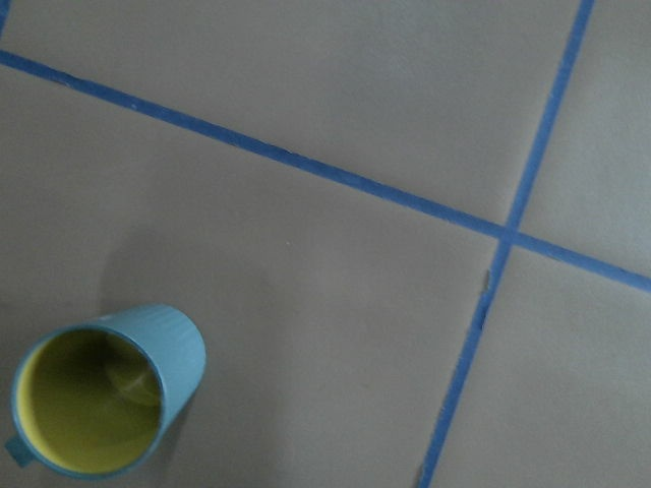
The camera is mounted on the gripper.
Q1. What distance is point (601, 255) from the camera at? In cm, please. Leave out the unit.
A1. 34.8

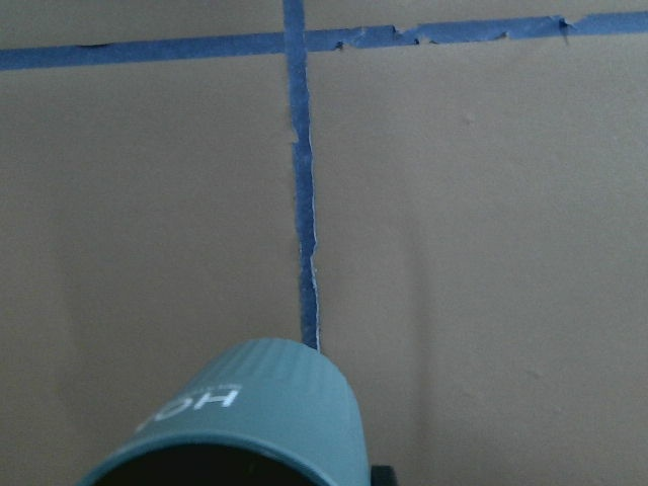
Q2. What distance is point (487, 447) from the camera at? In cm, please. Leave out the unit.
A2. 22.8

